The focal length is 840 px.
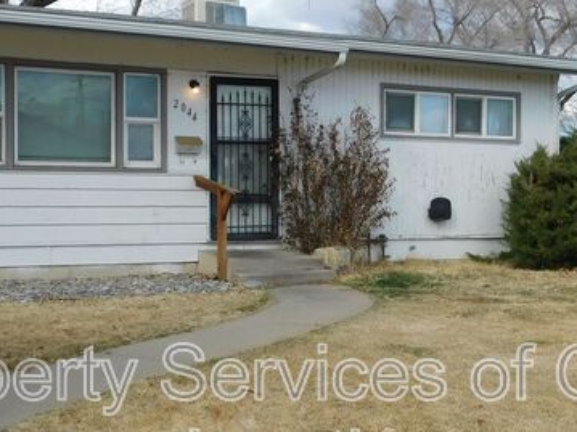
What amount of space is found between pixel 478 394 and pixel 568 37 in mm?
37343

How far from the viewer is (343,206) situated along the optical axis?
11.1m

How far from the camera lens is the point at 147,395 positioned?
4786 millimetres

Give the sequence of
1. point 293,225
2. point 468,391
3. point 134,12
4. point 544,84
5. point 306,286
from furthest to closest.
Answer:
point 134,12 > point 544,84 > point 293,225 > point 306,286 > point 468,391

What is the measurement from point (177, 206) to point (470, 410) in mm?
6662

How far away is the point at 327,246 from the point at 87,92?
3.60 metres

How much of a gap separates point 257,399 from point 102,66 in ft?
21.6

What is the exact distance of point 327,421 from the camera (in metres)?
4.26

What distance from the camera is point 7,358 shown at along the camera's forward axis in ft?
18.8

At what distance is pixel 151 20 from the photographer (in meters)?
10.1

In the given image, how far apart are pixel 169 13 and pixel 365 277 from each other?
575 inches

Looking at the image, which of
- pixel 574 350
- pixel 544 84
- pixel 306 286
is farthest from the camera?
pixel 544 84

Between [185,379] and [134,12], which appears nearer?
[185,379]

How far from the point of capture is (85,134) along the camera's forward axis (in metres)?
10.3

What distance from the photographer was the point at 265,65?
11.3m

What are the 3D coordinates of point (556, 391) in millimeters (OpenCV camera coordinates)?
(1579, 1030, 4873)

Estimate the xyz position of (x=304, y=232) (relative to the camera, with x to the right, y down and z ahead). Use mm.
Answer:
(217, 215, 11137)

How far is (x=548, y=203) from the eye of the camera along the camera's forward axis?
11.6 m

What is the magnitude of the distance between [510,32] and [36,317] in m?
35.0

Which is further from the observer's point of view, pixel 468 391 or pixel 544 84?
pixel 544 84

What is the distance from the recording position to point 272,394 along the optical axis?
189 inches

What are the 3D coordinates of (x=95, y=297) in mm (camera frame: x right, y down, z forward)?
(-2001, 852, 8721)
